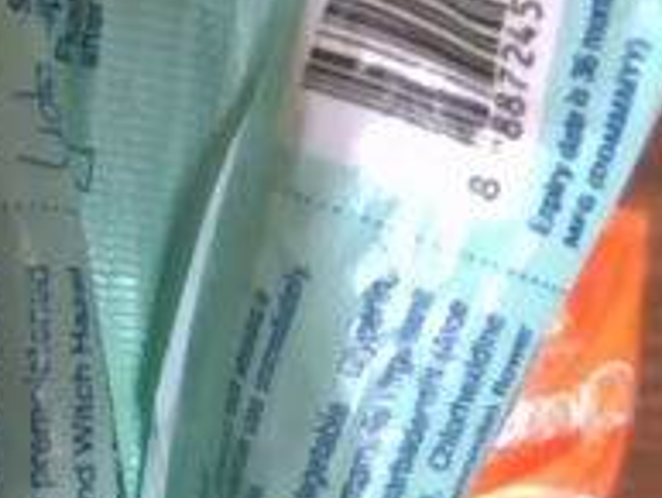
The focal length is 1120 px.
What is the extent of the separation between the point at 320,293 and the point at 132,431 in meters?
0.015

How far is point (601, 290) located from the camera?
210 mm

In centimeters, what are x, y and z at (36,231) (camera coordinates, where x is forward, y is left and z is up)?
(6.5, 1.8, 0.1)

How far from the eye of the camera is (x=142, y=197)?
0.234ft

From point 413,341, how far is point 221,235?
0.013 metres

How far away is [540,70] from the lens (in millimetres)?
73

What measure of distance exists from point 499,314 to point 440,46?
1.7 centimetres

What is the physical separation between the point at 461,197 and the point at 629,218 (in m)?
0.149

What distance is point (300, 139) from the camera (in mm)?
69

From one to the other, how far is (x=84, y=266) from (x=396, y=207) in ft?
0.062

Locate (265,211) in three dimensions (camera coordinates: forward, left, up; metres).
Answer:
(0.070, 0.004, 0.002)

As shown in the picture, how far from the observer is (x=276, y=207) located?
0.070 m

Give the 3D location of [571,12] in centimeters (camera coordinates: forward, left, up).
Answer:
(7.4, -1.4, 1.4)

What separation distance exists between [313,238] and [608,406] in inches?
6.06

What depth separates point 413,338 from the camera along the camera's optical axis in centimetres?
7.1

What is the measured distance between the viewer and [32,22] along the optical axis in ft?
0.217

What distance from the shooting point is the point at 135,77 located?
7.0cm

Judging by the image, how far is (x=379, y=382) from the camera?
0.229 feet
